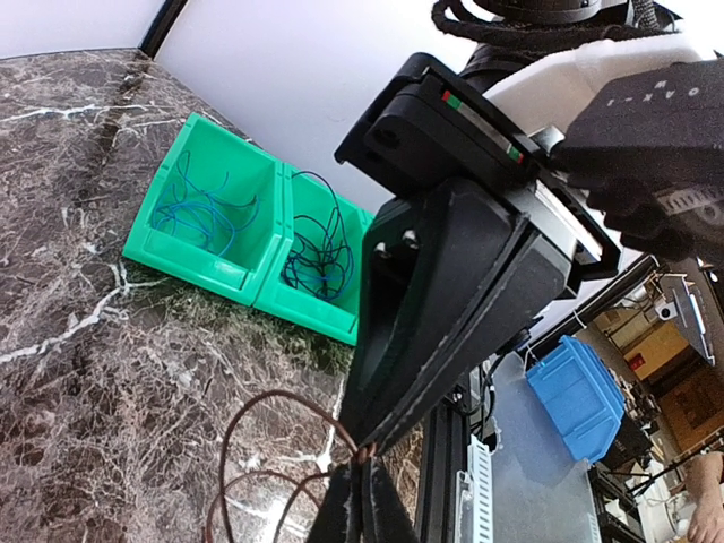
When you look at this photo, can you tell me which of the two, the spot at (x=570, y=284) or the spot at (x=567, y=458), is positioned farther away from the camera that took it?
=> The spot at (x=567, y=458).
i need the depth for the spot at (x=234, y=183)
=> 41.9 cm.
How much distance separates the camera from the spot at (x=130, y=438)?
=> 20.8 cm.
